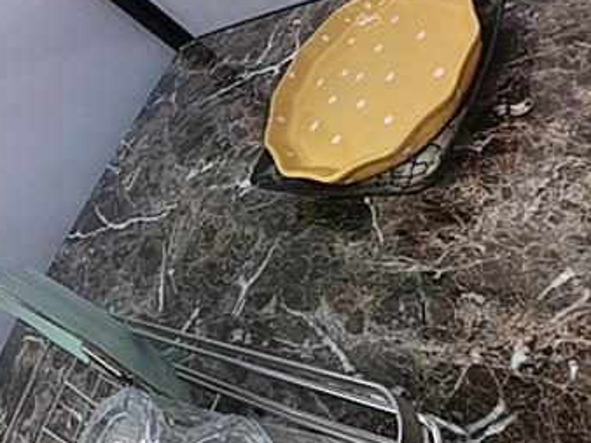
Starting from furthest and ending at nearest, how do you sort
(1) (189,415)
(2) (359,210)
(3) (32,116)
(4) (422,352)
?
1. (3) (32,116)
2. (2) (359,210)
3. (4) (422,352)
4. (1) (189,415)

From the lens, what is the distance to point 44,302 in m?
0.288

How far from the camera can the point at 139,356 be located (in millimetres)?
314

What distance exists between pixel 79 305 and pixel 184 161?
0.374 meters

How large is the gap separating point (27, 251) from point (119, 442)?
25.95 inches

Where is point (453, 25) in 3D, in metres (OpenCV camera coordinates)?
(0.113, -0.139, 0.401)

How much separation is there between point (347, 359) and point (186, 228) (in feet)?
0.912

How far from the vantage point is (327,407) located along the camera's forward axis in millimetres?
343

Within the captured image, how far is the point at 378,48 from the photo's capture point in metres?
0.456

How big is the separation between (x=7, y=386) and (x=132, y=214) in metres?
0.293

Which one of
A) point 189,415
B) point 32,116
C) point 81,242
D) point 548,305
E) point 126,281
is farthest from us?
point 32,116

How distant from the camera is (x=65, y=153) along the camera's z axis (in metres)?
0.867

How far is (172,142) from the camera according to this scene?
73.1 centimetres

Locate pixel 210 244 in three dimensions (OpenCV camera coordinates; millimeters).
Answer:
(-76, 20, 534)

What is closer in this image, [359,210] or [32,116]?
[359,210]

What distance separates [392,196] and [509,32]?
152 millimetres

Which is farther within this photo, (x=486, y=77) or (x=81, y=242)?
(x=81, y=242)

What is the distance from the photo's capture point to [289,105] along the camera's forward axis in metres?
0.498

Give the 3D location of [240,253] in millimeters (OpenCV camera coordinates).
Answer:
(-46, 26, 493)

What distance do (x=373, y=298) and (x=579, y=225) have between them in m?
0.134

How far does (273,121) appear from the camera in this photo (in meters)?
0.484

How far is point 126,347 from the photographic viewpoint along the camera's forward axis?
1.010 ft

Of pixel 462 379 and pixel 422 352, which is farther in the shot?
pixel 422 352
